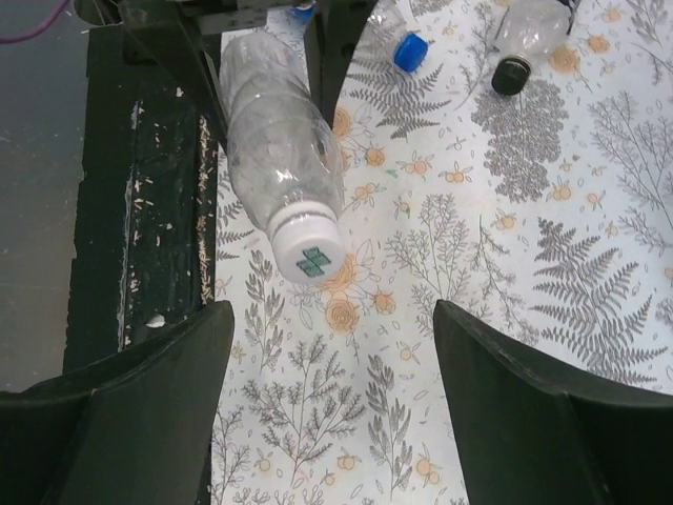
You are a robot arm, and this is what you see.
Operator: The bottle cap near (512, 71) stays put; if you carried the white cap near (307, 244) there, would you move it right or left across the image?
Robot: right
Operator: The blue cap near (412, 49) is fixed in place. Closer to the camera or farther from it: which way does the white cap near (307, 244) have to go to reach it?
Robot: farther
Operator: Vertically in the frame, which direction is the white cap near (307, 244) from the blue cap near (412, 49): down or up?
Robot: down
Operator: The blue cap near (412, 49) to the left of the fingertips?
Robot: no
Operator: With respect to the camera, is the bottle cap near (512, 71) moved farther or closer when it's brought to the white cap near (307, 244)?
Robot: closer
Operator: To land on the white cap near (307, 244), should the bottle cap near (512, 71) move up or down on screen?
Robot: down
